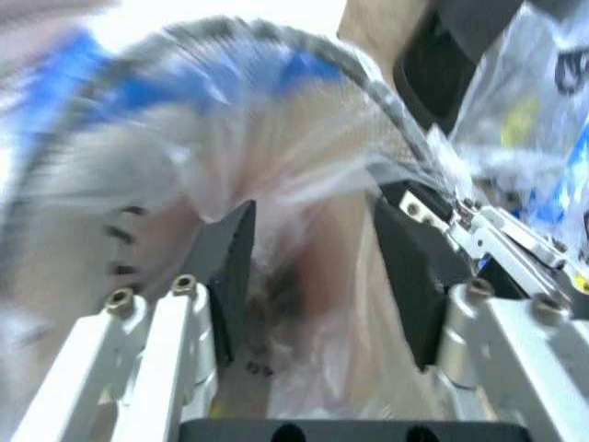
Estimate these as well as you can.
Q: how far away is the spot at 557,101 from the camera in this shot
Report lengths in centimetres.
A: ~53.7 cm
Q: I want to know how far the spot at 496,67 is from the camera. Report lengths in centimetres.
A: ~57.0 cm
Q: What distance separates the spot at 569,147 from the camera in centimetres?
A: ~51.8 cm
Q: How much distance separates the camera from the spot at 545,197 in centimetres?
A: ~55.4 cm
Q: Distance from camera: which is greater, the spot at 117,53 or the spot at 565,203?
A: The spot at 565,203
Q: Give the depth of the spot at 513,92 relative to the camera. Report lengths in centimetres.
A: ~59.0 cm
